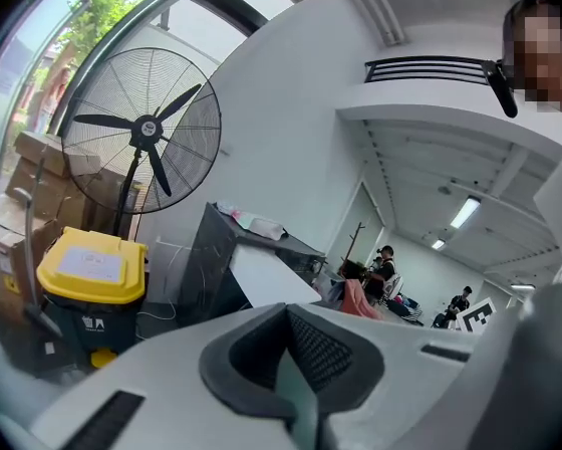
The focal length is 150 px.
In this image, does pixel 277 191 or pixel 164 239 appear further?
pixel 277 191

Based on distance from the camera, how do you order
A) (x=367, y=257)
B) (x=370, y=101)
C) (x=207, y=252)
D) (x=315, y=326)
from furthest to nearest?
1. (x=367, y=257)
2. (x=370, y=101)
3. (x=207, y=252)
4. (x=315, y=326)

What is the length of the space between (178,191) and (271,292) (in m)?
0.726

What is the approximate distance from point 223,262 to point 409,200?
4057mm

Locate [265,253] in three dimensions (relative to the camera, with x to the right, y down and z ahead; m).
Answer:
(-0.058, 0.106, 0.551)

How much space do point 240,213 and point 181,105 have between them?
0.610 m

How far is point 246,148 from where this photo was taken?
1.104m

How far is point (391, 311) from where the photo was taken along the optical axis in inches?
155.47

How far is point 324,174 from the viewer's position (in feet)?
5.765

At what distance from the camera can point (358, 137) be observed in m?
1.899

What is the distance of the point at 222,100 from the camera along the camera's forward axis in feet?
2.836

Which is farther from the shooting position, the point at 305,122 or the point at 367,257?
the point at 367,257

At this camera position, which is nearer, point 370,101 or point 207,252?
point 207,252

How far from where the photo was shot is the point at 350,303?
1.769m

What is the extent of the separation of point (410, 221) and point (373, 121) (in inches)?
143.55

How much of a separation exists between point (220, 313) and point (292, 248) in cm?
39.5

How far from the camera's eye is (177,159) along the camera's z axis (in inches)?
26.33

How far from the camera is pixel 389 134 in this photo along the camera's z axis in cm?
168.6

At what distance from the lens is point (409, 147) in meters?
1.643

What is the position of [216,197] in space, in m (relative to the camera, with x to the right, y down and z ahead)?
(-0.489, -0.211, 1.094)

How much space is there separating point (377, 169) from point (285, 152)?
2.232 meters

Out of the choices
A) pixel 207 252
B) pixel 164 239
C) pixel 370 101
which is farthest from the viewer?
pixel 370 101

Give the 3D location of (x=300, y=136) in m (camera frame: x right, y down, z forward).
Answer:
(0.186, -0.867, 1.356)
